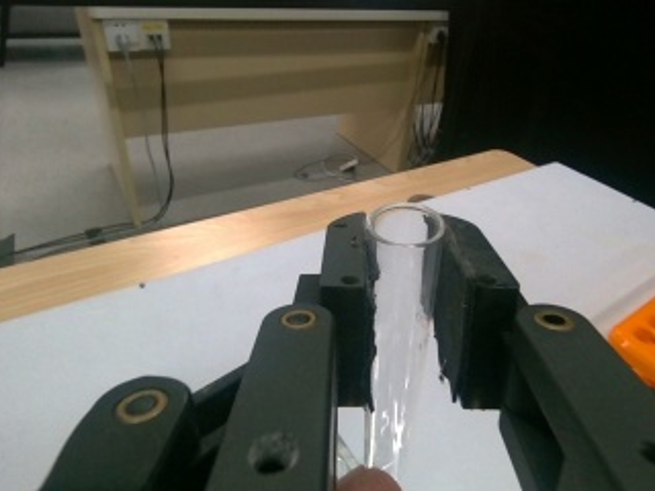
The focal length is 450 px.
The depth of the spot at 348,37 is 163 cm.
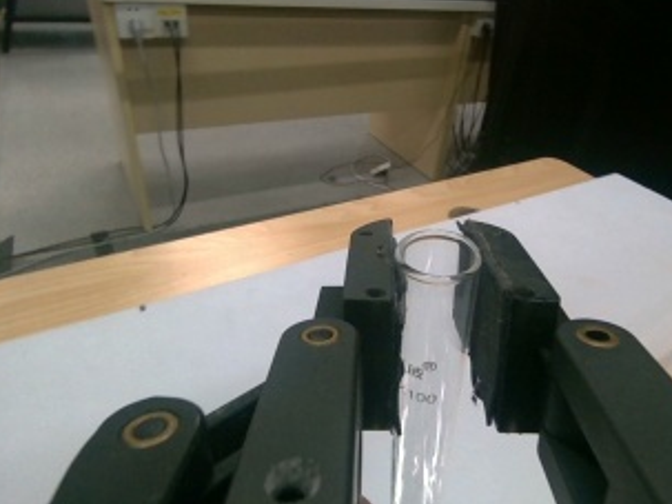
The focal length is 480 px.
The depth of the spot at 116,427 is 6 cm.
